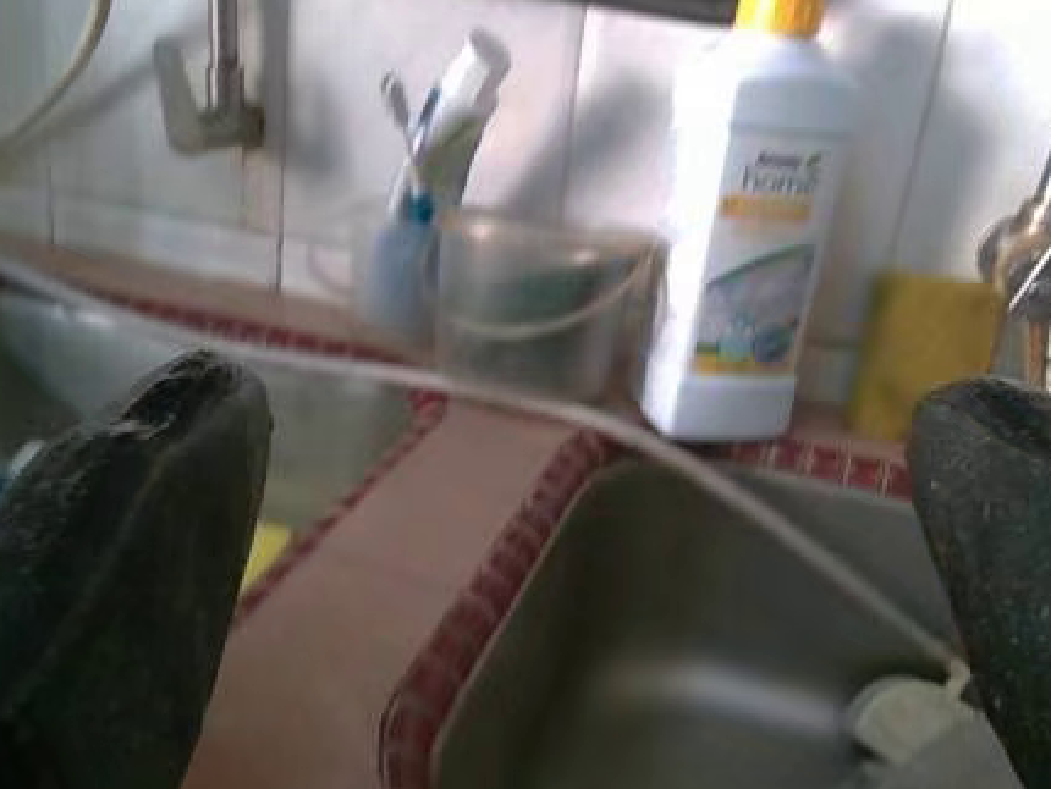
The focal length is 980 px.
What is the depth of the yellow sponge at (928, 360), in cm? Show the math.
Actual size ≈ 6.1 cm
Opposite edges: (864, 345), (981, 373)
Apparent size = √((981 − 864)² + (373 − 345)²) = 120 px
Depth = focal length × actual size / apparent size = 980 × 6.1 / 120 = 49.8 cm
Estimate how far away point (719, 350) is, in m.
0.495
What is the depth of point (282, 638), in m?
0.336
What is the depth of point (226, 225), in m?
0.676
